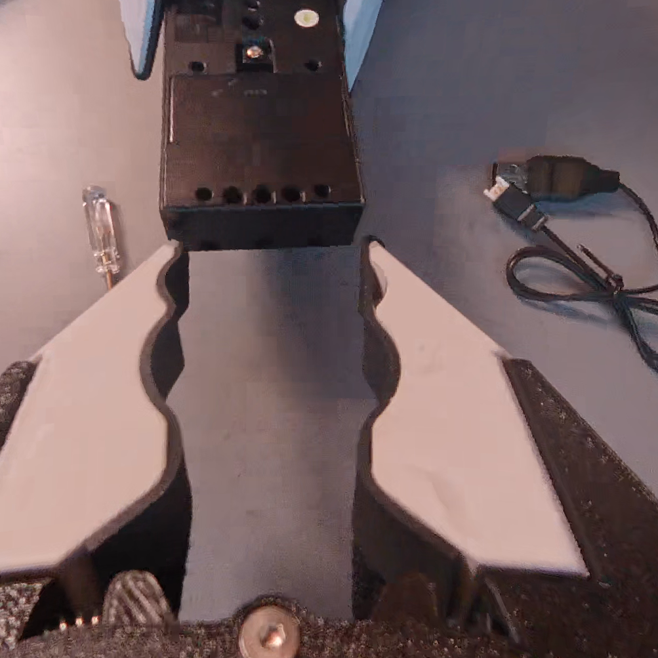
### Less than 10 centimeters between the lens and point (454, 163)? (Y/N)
N.

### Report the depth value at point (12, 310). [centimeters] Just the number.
17.9

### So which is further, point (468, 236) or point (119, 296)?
point (468, 236)

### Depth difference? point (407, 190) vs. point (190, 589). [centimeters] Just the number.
4.7

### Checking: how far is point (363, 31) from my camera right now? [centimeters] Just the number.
17.9

